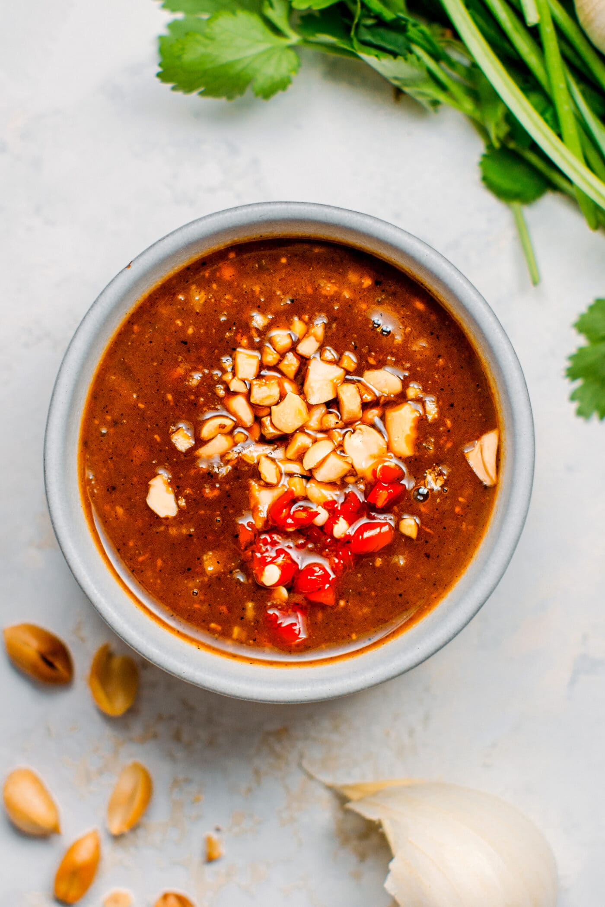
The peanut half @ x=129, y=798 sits 0.24 m from the camera.
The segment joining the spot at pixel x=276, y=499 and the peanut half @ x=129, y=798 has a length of 0.07 m.
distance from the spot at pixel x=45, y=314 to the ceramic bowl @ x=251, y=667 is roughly 0.08 m
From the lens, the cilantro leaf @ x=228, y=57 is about 0.23 m away.
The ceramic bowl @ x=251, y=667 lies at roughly 0.22 m from the camera.
